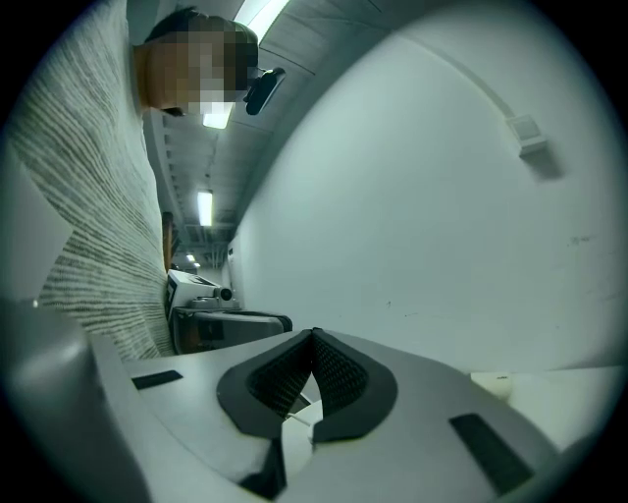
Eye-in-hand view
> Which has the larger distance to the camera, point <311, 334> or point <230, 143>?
Between point <311, 334> and point <230, 143>, the one lying at greater depth is point <230, 143>.
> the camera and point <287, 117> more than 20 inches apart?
yes
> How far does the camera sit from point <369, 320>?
The depth of point <369, 320> is 20.5 inches.
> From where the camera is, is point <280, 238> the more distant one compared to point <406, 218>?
yes
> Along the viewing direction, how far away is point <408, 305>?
In camera coordinates, point <408, 305> has a depth of 15.9 inches.
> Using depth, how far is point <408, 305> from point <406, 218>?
The 3D distance between point <408, 305> and point <406, 218> comes to 10.6 inches.
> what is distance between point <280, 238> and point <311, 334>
The actual distance between point <280, 238> and point <311, 334> is close to 40.6 inches.
